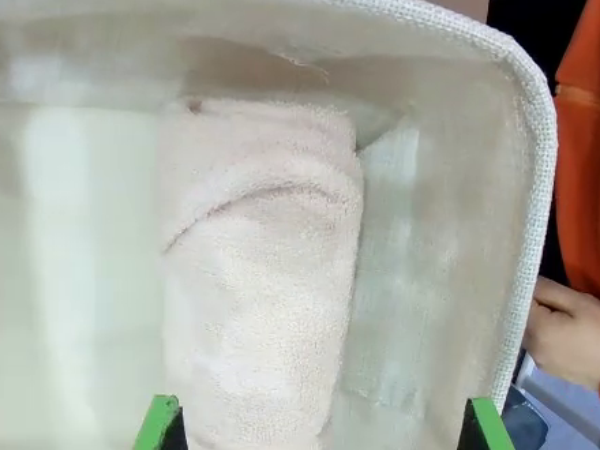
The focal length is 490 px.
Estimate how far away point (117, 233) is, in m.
0.198
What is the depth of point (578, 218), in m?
0.377
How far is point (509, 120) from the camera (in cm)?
14.1
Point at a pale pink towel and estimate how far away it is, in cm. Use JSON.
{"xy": [258, 321], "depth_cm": 15.9}
